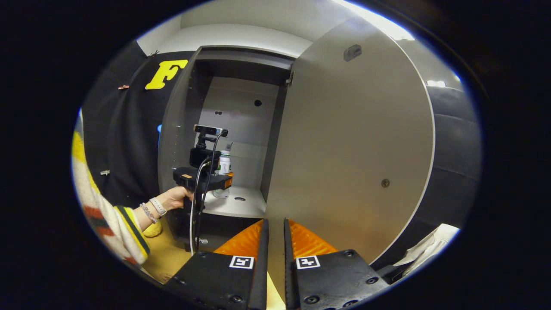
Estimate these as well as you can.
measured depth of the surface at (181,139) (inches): 15.3
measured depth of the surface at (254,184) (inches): 24.3
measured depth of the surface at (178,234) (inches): 14.1
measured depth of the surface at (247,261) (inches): 2.4
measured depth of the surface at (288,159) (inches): 12.1
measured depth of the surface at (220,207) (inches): 15.2
